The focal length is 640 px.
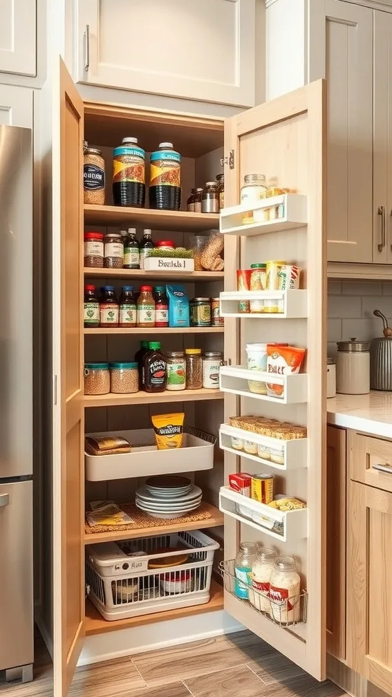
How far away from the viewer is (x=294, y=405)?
203cm

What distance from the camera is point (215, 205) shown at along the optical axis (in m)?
2.38

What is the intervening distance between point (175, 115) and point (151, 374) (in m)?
0.91

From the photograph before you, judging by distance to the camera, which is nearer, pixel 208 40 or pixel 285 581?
pixel 285 581

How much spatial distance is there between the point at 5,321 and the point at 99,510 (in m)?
0.80

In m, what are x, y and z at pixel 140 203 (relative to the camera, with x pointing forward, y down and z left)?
(2.28, -0.51, 0.20)

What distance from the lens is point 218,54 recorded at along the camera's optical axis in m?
2.32

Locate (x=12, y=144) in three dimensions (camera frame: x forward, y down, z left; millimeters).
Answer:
(2026, -644, 578)

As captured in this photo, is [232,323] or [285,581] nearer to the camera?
[285,581]

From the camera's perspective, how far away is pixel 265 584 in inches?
79.6

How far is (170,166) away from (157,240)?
404 mm

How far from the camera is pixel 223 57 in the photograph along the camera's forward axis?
233 cm

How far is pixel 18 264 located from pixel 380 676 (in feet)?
5.41

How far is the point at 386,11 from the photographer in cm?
243

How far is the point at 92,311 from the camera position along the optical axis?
7.18 feet

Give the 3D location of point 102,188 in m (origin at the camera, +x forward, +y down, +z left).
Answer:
(2.22, -0.55, 0.32)

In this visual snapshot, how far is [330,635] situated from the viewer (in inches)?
80.3

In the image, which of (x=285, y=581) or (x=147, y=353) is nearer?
(x=285, y=581)

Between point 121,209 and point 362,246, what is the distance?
35.8 inches

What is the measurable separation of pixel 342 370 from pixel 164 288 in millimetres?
744

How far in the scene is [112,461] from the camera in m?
2.20
